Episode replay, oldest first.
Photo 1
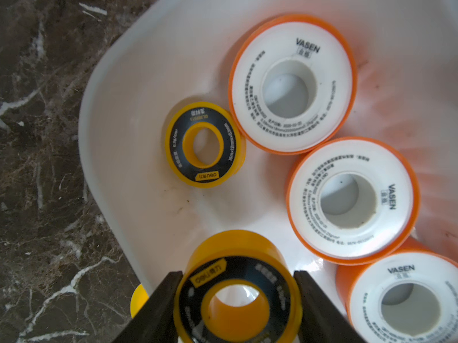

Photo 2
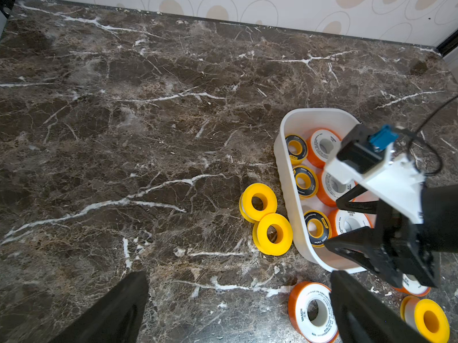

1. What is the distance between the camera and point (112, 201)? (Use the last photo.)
The camera sees point (112, 201) at a depth of 11.7 inches.
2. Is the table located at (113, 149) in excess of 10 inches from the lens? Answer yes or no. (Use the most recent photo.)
yes
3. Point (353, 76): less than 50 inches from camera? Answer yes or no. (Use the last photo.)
yes
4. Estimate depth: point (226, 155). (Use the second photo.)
The picture puts point (226, 155) at a depth of 13.8 inches.
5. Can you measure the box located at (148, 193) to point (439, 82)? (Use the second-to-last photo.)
The direct distance between the box located at (148, 193) and point (439, 82) works out to 5.9 inches.
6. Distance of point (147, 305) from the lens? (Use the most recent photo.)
The estimated depth of point (147, 305) from the camera is 10.3 inches.
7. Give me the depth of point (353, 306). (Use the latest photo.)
From where the picture was taken, point (353, 306) is about 2.9 inches away.
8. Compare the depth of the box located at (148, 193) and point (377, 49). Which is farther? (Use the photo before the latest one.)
Checking the box located at (148, 193) against point (377, 49), the farther from the camera turns out to be the box located at (148, 193).
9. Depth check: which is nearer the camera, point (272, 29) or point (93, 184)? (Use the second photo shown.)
Of point (272, 29) and point (93, 184), the one in front from the camera's view is point (93, 184).
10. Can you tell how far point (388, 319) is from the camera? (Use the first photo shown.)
Judging by eye, point (388, 319) is 4.7 inches from the camera.
